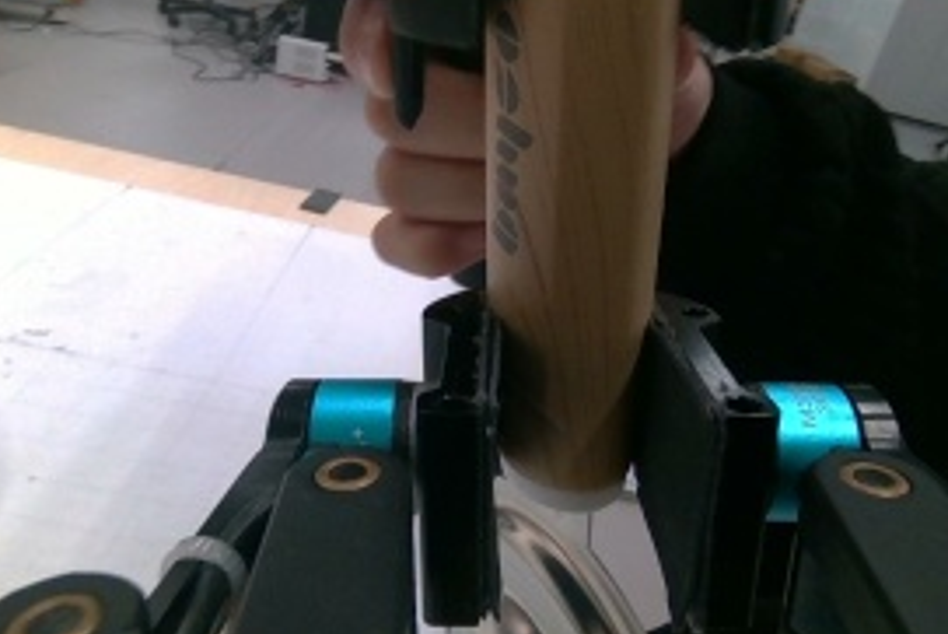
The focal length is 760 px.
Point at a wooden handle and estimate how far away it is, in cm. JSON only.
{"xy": [578, 43], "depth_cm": 7.6}
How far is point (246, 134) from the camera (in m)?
2.473
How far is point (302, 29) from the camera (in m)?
3.314
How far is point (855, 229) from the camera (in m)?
0.242
